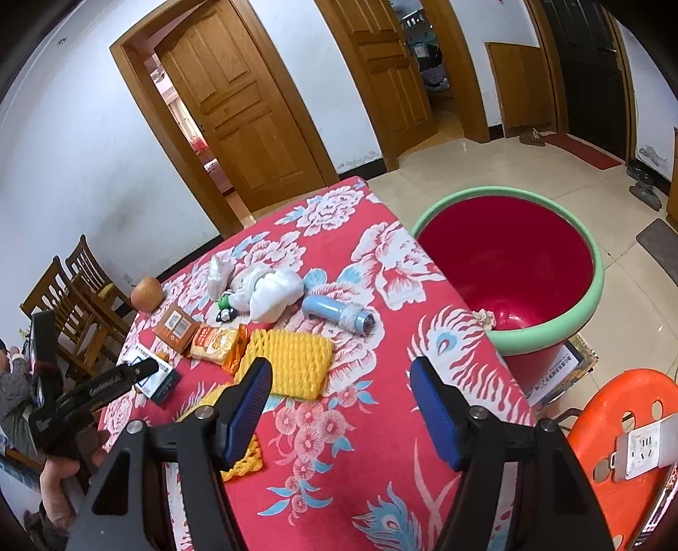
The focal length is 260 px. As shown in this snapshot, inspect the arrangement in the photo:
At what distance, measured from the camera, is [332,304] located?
21.4 centimetres

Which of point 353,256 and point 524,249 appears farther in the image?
point 524,249

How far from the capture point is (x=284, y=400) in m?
0.191

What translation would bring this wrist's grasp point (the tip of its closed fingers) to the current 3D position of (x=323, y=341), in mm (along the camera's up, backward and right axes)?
(0, -71, -13)

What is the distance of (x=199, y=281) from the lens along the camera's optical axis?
40.7 centimetres

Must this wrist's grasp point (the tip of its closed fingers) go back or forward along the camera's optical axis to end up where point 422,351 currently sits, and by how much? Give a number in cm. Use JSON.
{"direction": "forward", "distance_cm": 4.8}

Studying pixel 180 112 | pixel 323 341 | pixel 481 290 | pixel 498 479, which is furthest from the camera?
pixel 180 112

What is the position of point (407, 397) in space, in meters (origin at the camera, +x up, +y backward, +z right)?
(-0.068, -0.159, 0.044)

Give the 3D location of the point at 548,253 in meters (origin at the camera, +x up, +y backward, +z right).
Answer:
(0.058, -0.277, 0.296)

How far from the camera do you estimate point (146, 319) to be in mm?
416

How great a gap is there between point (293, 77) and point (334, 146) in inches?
22.66

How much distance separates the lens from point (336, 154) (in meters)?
1.618

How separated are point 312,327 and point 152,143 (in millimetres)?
1952

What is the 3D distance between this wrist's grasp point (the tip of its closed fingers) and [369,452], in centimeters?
6.6

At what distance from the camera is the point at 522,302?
1.278 ft

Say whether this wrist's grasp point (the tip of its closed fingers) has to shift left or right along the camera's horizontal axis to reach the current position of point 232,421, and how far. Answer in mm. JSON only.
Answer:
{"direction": "left", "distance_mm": 36}

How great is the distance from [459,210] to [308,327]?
0.265 m

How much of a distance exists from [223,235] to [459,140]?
7.147 ft

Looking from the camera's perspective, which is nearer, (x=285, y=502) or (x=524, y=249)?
(x=285, y=502)

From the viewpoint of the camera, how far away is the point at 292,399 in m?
0.189

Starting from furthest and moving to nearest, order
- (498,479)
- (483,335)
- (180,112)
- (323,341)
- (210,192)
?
1. (180,112)
2. (210,192)
3. (323,341)
4. (483,335)
5. (498,479)

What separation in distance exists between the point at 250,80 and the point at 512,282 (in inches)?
79.52

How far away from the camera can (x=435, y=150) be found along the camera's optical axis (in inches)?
70.35

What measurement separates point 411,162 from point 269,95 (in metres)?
1.179

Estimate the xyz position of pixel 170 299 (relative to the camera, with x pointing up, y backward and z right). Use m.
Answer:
(-0.009, -0.416, -0.318)

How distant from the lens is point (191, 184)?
1.522 metres
